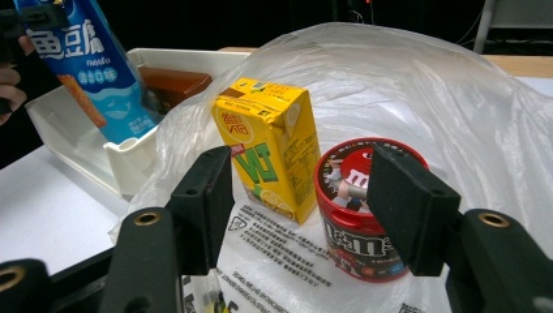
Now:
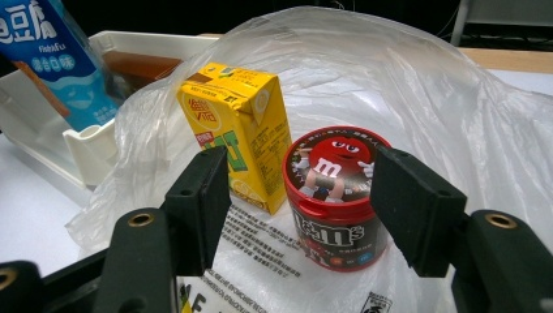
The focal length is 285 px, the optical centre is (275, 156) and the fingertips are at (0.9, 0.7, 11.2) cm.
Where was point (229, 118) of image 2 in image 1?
[262, 131]
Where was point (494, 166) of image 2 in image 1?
[532, 177]
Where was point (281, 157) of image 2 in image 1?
[310, 167]
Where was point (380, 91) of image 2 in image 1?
[407, 102]
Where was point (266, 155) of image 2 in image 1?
[296, 166]
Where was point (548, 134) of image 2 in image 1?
out of view
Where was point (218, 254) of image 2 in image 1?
[249, 263]
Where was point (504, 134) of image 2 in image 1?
[541, 145]
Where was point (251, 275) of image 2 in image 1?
[281, 284]
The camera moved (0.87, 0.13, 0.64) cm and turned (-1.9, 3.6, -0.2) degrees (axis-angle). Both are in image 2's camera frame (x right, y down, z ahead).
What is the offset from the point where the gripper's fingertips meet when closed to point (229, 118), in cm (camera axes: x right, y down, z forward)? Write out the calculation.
Match in image 1: (262, 131)
Lens distortion: small
Corrected for the turn = (262, 131) rotated by (1.9, -3.6, 0.2) degrees = (244, 121)
Disparity in x = 244 - 229 = 15 px
Pixels from centre = 244 - 275 = -31 px
Depth = (focal length * move right - pixels from centre * move ahead) / disparity = (285 * 0.87 - (-31) * 0.64) / 15 = (247.95 - (-19.84)) / 15 = 267.79 / 15 = 17.9 cm
Right of the camera = (x - centre x) * depth / focal length = (229 - 275) * 17.9 / 285 = -2.9 cm
Down from the camera = (y - centre y) * depth / focal length = (118 - 156) * 17.9 / 285 = -2.4 cm
Offset = (right, down, depth) - fingertips = (-2.9, -2.4, 17.9) - (0.9, 0.7, 11.2) = (-3.8, -3.1, 6.7) cm
Between the fingers? no
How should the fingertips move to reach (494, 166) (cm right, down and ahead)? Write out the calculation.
Match in image 1: (532, 177)
Lens distortion: small
Corrected for the turn = (532, 177) rotated by (1.9, -3.6, 0.2) degrees = (501, 167)
Disparity in x = 501 - 494 = 7 px, too small to triangulate
Depth by eye ~ 14.5 cm
Right of the camera ~ 11.3 cm
Down from the camera ~ 0.5 cm
Offset = (right, down, depth) - fingertips = (11.3, 0.5, 14.5) - (0.9, 0.7, 11.2) = (10.4, -0.2, 3.3) cm
Between the fingers? no
